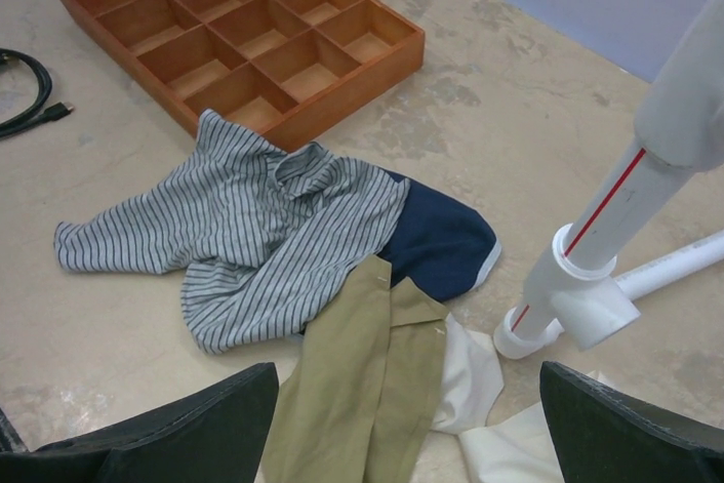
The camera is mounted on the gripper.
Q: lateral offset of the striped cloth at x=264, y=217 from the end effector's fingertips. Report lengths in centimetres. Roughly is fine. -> About 13 centimetres left, I think.
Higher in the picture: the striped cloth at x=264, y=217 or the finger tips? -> The striped cloth at x=264, y=217 is higher in the picture.
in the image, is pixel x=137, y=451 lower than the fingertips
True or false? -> True.
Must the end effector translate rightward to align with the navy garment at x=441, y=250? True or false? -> True
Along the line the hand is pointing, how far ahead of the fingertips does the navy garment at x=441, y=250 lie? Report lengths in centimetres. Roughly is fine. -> Estimated 22 centimetres.
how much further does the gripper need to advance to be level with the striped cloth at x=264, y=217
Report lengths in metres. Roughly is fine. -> Estimated 0.23 metres.
